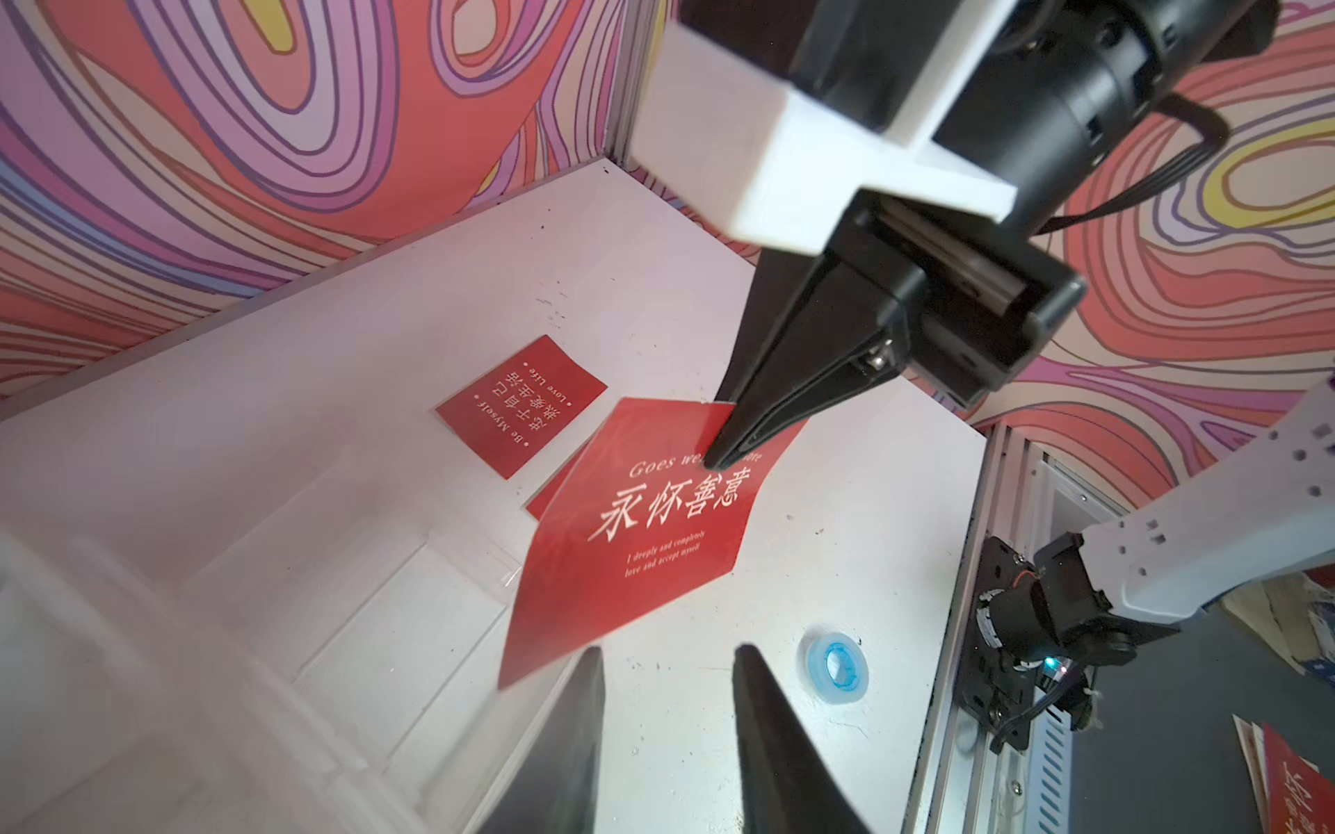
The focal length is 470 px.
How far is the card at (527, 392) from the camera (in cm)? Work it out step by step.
Actual size ≈ 13.9 cm
Edges: (469, 446), (568, 356)
Size in pixels = sqrt((568 - 469)^2 + (446 - 356)^2) = 134 px
Distance = focal length * actual size / size in pixels = 470 * 13.9 / 134 = 48.8 cm
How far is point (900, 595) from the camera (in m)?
0.48
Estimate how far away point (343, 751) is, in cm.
29.8
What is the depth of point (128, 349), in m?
0.41
